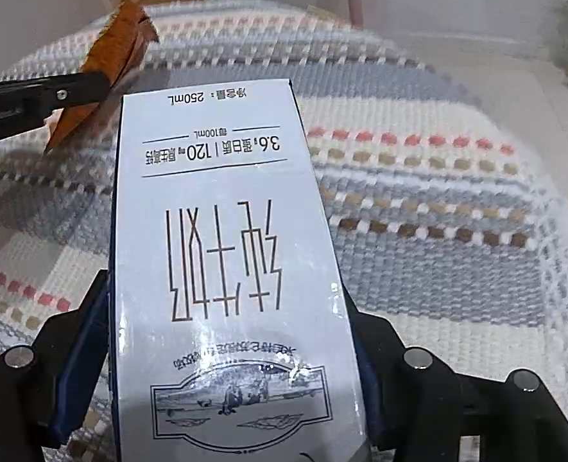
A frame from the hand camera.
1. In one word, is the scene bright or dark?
Bright
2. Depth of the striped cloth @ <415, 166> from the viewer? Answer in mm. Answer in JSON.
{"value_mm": 184}
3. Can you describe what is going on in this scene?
A white carton with dark Chinese lettering, seen upside down, sits between black gripper parts in the foreground. Beneath and behind it is a striped woven textile in grey, cream, red and brown. A crumpled orange-brown wrapper is near another black part at the upper left.
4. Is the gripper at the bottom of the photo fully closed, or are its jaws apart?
Its jaws are apart, with the carton between them.
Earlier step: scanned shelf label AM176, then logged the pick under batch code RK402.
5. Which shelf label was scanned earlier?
Shelf label AM176
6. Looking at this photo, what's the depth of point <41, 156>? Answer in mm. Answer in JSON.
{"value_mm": 222}
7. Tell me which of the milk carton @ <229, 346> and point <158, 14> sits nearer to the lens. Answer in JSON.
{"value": "milk carton @ <229, 346>"}
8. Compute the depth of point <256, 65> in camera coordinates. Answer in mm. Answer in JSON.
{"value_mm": 249}
